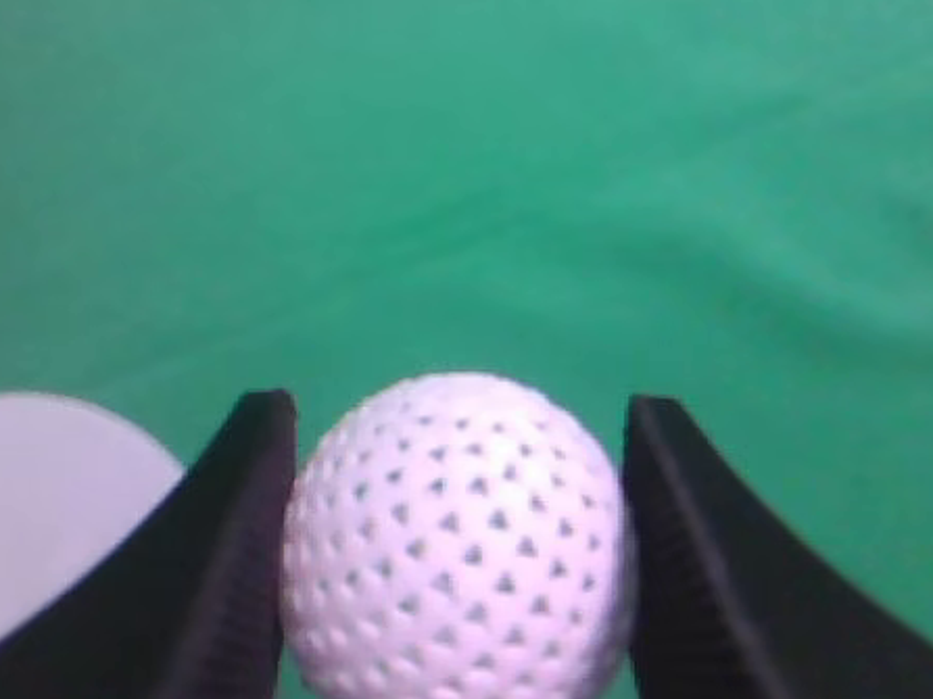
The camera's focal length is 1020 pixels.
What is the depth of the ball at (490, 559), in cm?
9.9
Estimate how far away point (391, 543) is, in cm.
9.5
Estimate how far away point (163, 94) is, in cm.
29.9
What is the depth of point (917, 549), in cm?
26.9
